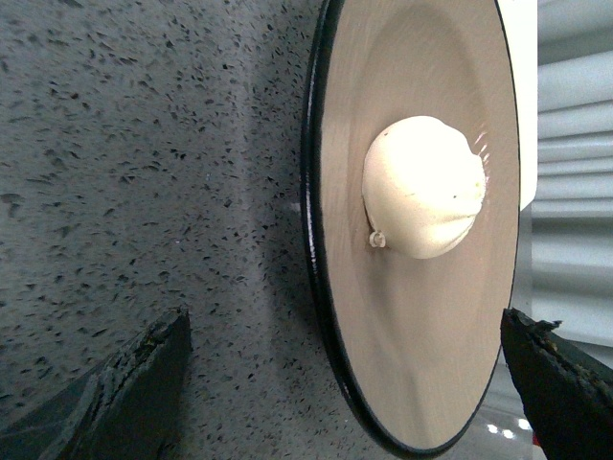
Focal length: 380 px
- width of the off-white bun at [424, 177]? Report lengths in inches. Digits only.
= 1.9
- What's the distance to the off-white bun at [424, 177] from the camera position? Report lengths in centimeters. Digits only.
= 13.7
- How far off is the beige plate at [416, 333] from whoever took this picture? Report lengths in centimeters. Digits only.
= 18.4
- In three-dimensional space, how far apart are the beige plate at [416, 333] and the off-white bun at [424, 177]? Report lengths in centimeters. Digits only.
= 8.4
